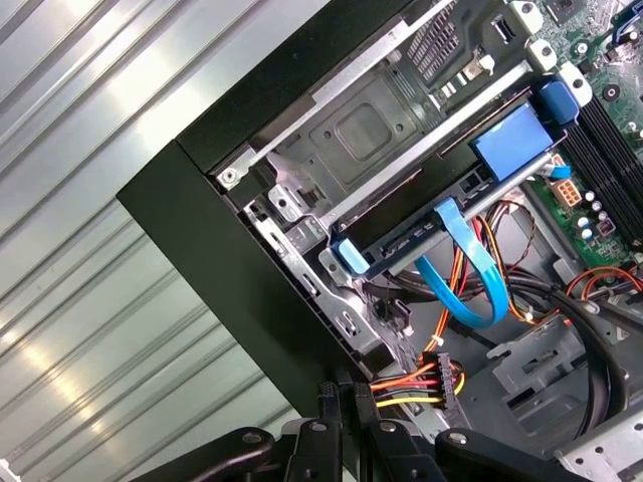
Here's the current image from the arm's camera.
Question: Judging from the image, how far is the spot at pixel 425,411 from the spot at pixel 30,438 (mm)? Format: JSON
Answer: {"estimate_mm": 407}

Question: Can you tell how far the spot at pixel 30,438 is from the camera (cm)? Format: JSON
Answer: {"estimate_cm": 38.3}

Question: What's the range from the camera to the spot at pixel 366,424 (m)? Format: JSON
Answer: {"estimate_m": 0.112}

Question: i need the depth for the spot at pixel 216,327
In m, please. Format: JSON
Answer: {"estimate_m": 0.354}

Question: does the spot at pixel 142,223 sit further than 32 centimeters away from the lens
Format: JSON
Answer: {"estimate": false}

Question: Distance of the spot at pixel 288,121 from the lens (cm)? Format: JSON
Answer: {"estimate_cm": 15.6}

